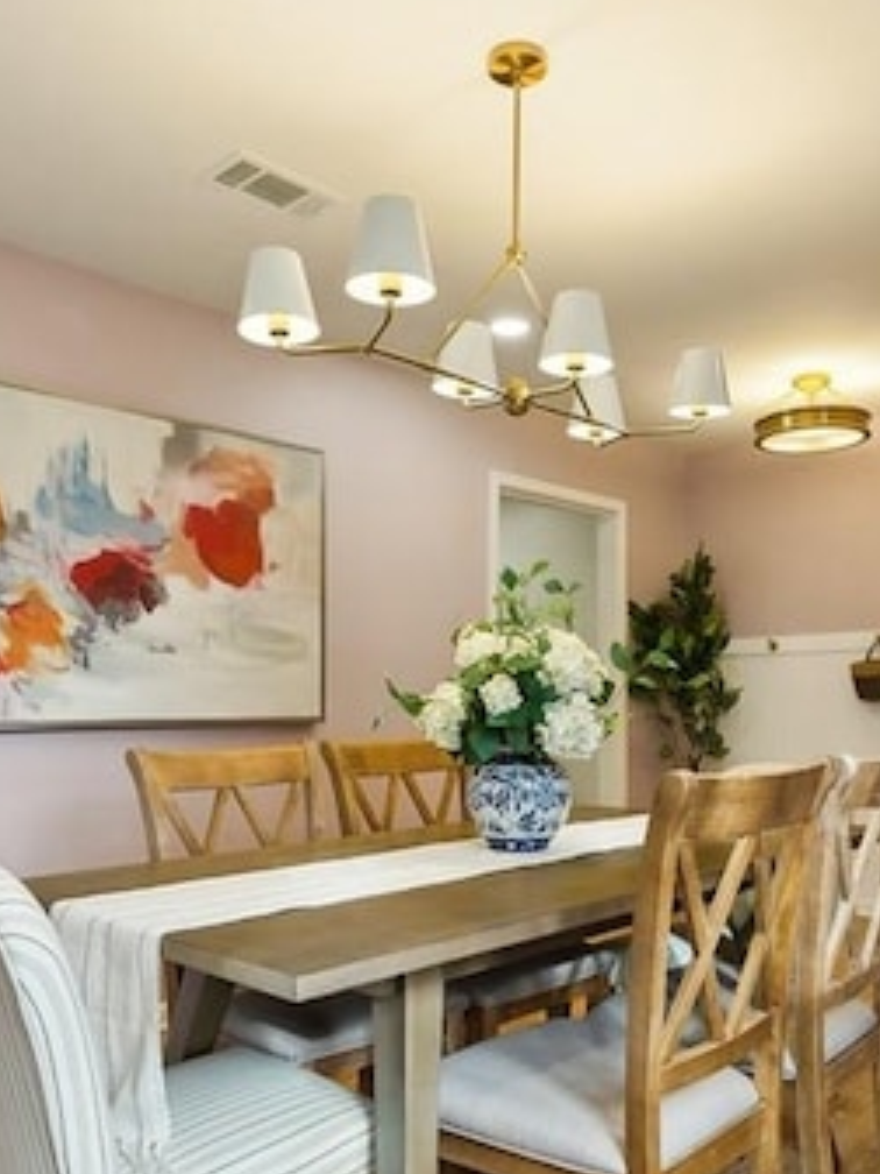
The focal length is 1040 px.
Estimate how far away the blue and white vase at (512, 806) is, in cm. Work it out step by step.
Edge pixels: (468, 806), (570, 806)
True size ≈ 20.2 cm
Size in the image = 570 − 468 = 102 px
Depth = focal length × true size / size in the image = 1040 × 20.2 / 102 = 206.0 cm
